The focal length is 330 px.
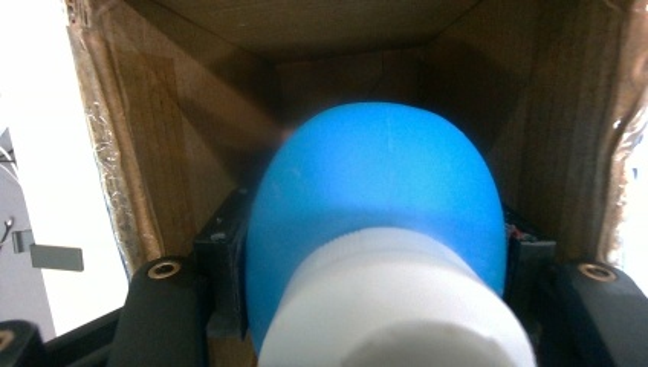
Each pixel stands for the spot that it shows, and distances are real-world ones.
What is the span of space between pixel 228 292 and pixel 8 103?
0.985ft

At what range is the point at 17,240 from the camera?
0.285 m

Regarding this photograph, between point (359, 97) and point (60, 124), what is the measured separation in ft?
0.754

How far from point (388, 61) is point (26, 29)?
258 millimetres

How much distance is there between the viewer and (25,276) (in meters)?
0.294

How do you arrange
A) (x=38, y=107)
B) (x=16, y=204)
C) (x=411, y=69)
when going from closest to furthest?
1. (x=411, y=69)
2. (x=38, y=107)
3. (x=16, y=204)

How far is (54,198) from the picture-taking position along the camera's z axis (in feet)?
0.889

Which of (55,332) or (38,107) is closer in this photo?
(38,107)

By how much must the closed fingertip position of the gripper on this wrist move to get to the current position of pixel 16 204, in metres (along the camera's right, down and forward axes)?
(-0.268, 0.009, 0.163)

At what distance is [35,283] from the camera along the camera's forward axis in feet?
0.969

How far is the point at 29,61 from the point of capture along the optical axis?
243mm

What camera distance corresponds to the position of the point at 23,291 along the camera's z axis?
298 millimetres

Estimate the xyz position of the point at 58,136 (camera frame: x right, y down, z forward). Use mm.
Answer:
(-207, -37, 256)

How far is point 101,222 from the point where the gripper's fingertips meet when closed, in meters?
0.253

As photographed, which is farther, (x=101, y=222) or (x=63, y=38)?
(x=101, y=222)

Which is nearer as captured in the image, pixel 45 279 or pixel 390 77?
pixel 390 77

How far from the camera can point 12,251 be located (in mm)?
289

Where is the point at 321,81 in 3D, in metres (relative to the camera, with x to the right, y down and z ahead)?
(-0.002, -0.068, 0.222)

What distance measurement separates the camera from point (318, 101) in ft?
0.751

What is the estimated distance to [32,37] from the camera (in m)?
0.238

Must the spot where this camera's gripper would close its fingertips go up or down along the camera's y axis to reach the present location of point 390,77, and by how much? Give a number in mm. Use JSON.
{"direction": "up", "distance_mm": 76}

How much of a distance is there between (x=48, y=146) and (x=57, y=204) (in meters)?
0.048

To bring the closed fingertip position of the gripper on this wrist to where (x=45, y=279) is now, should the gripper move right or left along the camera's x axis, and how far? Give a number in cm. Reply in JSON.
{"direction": "left", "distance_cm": 25.8}

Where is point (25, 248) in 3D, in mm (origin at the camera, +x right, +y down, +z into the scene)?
(-261, 56, 287)

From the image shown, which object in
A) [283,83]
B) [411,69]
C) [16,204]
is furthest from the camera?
[16,204]

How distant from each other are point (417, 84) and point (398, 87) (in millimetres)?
13

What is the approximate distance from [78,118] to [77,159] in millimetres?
33
